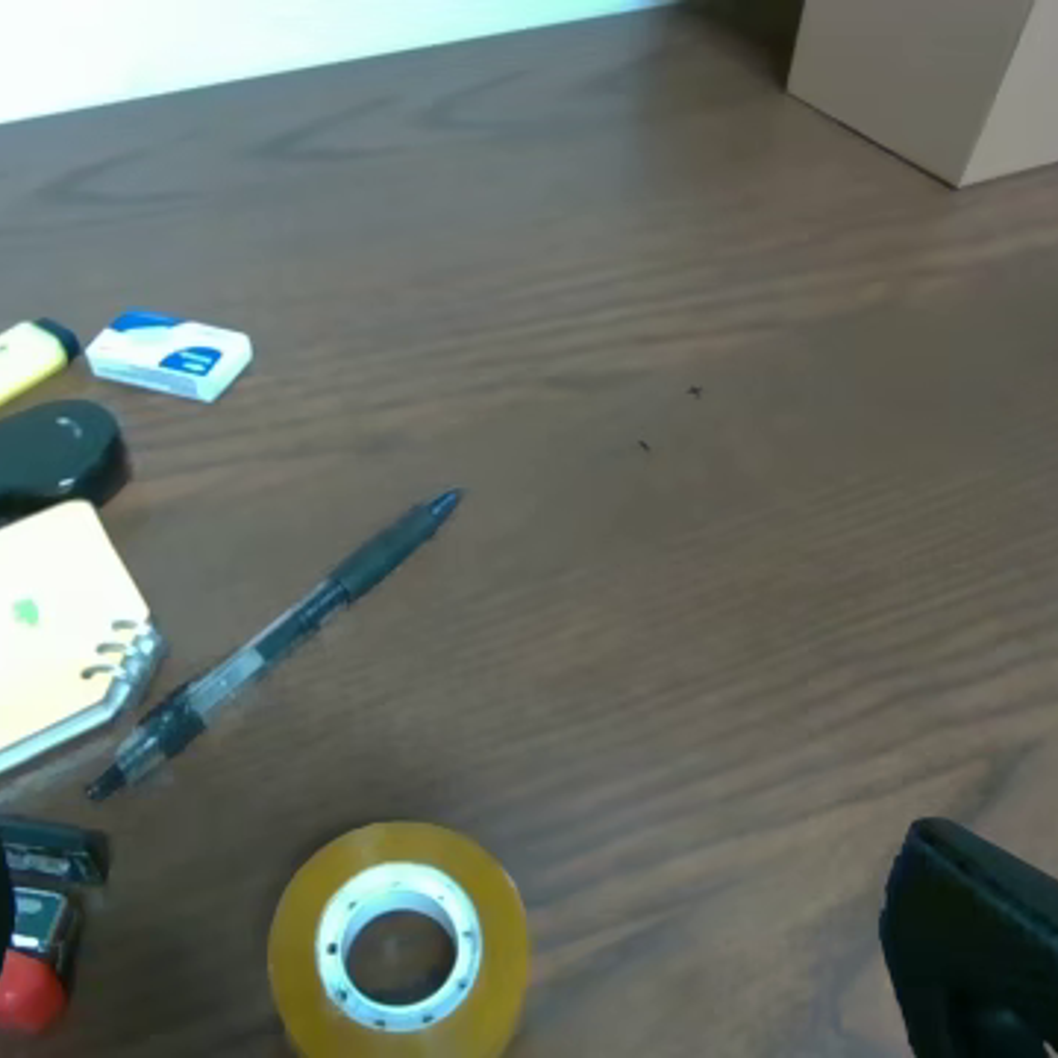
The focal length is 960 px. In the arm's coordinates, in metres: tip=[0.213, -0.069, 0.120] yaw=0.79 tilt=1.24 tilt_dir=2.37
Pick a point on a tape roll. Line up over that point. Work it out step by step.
Tape roll: pixel (395, 947)
Where the gripper would land: below the picture
Gap right in the picture ≈ -0.012 m
Gap up in the picture ≈ 0.042 m
Picture right, in the arm's axes = (cos(yaw), sin(yaw)) = (cos(0.79), sin(0.79)) = (0.704, 0.710)
Picture up, in the arm's axes = (-sin(yaw), cos(yaw)) = (-0.710, 0.704)
Move = gap right × picture right + gap up × picture up = -0.012 × (0.704, 0.710) + 0.042 × (-0.710, 0.704) = (-0.038, 0.021) m
Goal = tip + move = (0.213, -0.069) + (-0.038, 0.021) = (0.175, -0.048) m
Distance to move = √((-0.038)² + 0.021²) = 0.043 m
Already lined up (within 0.02 m)? 0.043 ≥ 0.02, so no
